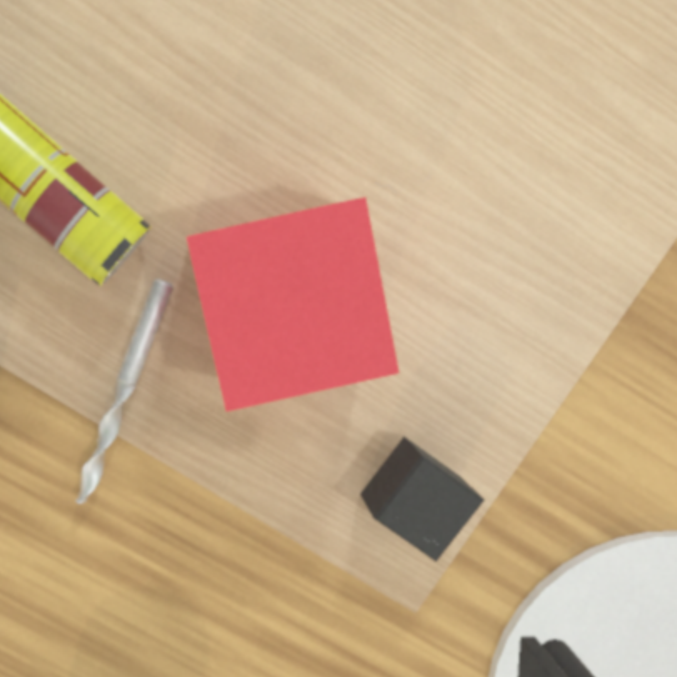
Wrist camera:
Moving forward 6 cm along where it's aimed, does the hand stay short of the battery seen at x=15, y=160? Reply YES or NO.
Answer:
YES
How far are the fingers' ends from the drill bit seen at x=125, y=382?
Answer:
I'd put it at 10.7 cm.
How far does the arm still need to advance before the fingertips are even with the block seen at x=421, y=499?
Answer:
I'd say 8.6 cm.
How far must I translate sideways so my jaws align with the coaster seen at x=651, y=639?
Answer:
About 13.1 cm to the right, I think.
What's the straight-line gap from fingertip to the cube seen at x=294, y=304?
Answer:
It's 8.4 cm.
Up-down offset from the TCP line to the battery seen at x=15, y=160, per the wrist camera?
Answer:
Around 8.3 cm up, I think.
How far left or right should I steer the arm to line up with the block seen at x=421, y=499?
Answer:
Roughly 5.5 cm to the right.
